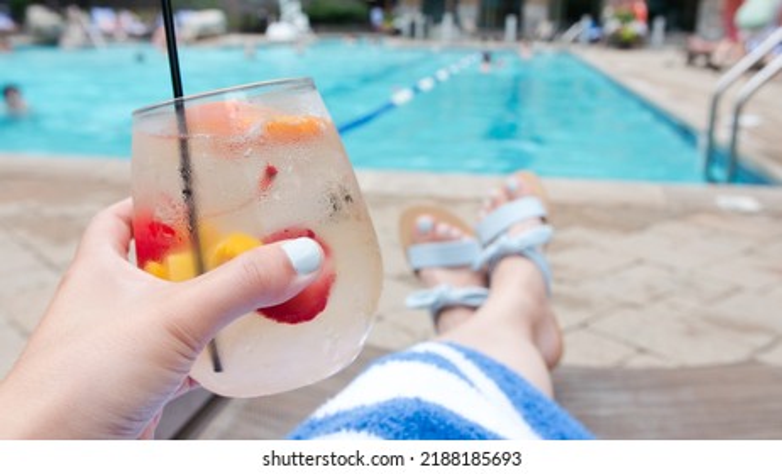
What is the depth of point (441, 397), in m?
0.512
